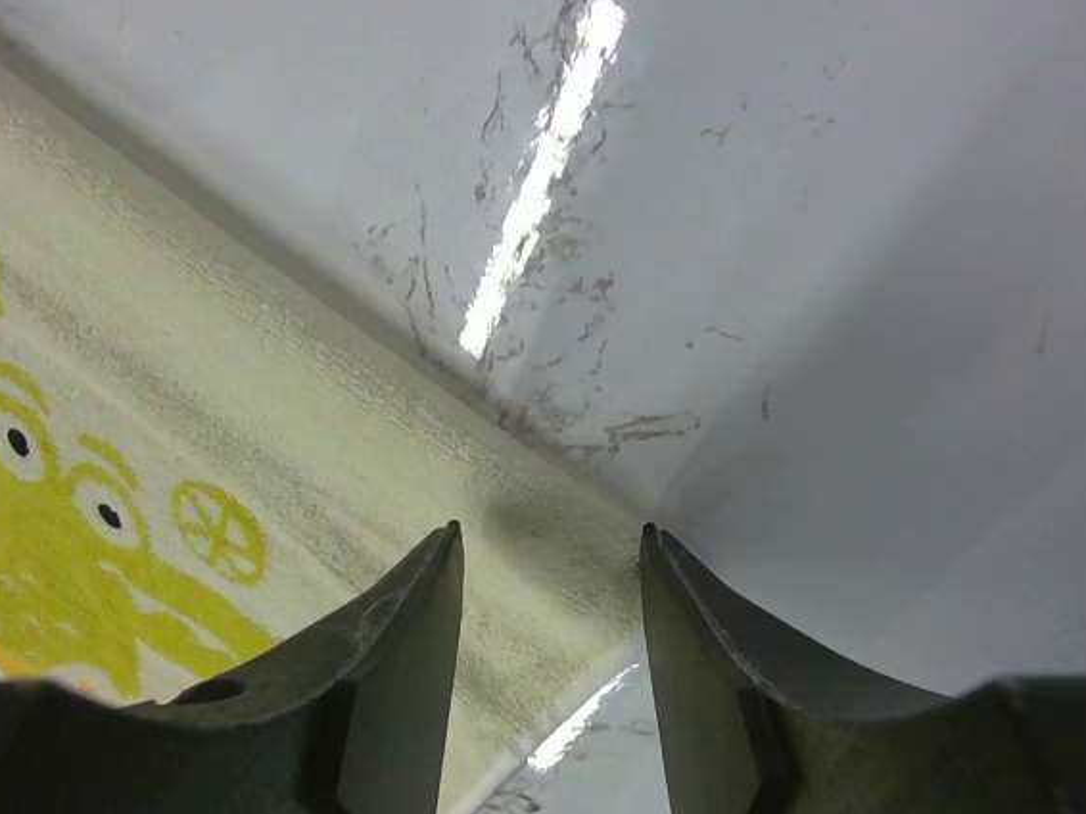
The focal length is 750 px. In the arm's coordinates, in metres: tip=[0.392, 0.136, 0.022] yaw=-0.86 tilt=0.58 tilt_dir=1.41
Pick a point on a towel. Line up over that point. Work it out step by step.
Towel: at (192, 459)
Where the gripper would land: (570, 524)
Gap right in the picture ≈ -0.107 m
Gap up in the picture ≈ -0.005 m (measured in the arm's xy plane; from this camera angle, the point appears above the landing spot)
Picture right, in the arm's axes = (cos(yaw), sin(yaw)) = (cos(-0.86), sin(-0.86)) = (0.652, -0.758)
Picture up, in the arm's axes = (-sin(yaw), cos(yaw)) = (0.758, 0.652)
Move = gap right × picture right + gap up × picture up = -0.107 × (0.652, -0.758) + (-0.005) × (0.758, 0.652) = (-0.074, 0.078) m
Target = tip + move = (0.392, 0.136) + (-0.074, 0.078) = (0.318, 0.214) m
Length of the move = √((-0.074)² + 0.078²) = 0.108 m
Already lined up (within 0.02 m)? 0.108 ≥ 0.02, so no
